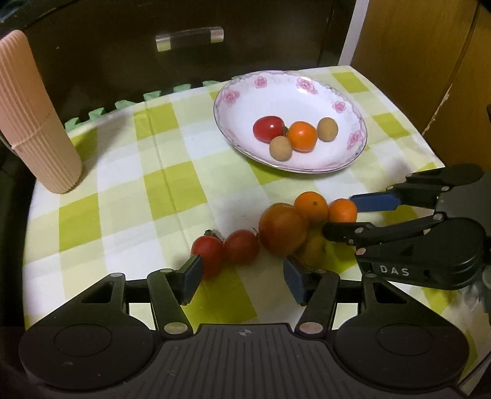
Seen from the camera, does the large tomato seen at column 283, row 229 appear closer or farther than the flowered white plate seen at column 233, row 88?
closer

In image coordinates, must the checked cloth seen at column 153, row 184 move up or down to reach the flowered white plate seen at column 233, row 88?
up

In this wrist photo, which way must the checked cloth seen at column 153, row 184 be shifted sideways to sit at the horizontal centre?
right

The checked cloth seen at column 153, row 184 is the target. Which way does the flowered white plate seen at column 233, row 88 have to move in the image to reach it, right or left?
left

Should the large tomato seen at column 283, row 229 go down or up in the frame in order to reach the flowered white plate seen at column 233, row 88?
up

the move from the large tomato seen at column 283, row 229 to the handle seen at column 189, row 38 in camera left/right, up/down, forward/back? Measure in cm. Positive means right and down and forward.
[-10.2, -23.5, 5.8]

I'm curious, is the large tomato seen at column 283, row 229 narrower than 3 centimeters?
no

